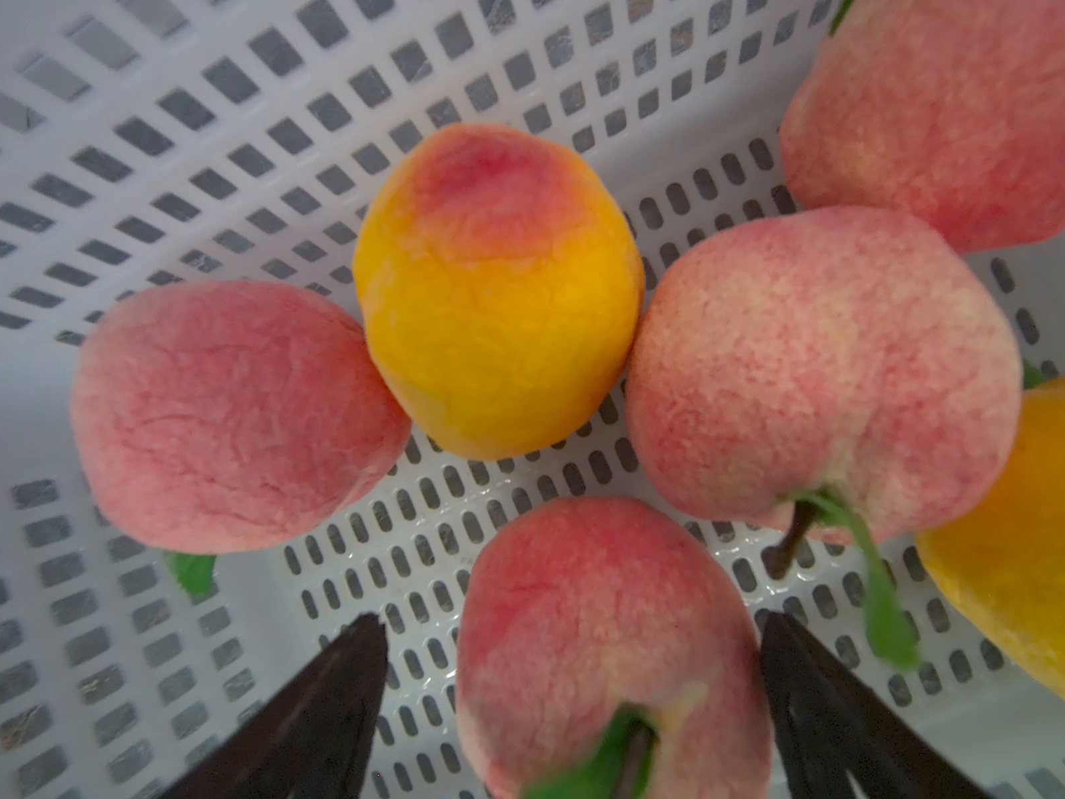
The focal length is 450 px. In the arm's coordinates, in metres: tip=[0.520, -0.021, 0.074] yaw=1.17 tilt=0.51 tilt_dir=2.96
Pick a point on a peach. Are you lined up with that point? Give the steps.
Peach: pixel (604, 620)
Going straight down, the gripper lands at: (573, 644)
Offset right in the picture ≈ 0.008 m
Offset up in the picture ≈ 0.010 m
Picture right, in the arm's axes = (cos(yaw), sin(yaw)) = (cos(1.17), sin(1.17)) = (0.390, 0.921)
Picture up, in the arm's axes = (-sin(yaw), cos(yaw)) = (-0.921, 0.390)
Move = offset right × picture right + offset up × picture up = 0.008 × (0.390, 0.921) + 0.010 × (-0.921, 0.390) = (-0.006, 0.011) m
Target = tip + move = (0.520, -0.021) + (-0.006, 0.011) = (0.514, -0.010) m
Distance to move = √((-0.006)² + 0.011²) = 0.013 m
Lined up (within 0.02 m)? 0.013 < 0.02, so yes
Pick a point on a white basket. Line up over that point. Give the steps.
White basket: pixel (90, 680)
Going straight down, the gripper lands at: (573, 644)
Offset right in the picture ≈ -0.129 m
Offset up in the picture ≈ -0.021 m
Picture right, in the arm's axes = (cos(yaw), sin(yaw)) = (cos(1.17), sin(1.17)) = (0.390, 0.921)
Picture up, in the arm's axes = (-sin(yaw), cos(yaw)) = (-0.921, 0.390)
Move = offset right × picture right + offset up × picture up = -0.129 × (0.390, 0.921) + (-0.021) × (-0.921, 0.390) = (-0.031, -0.127) m
Target = tip + move = (0.520, -0.021) + (-0.031, -0.127) = (0.489, -0.148) m
Distance to move = √((-0.031)² + (-0.127)²) = 0.131 m
Already lined up (within 0.02 m)? 0.131 ≥ 0.02, so no
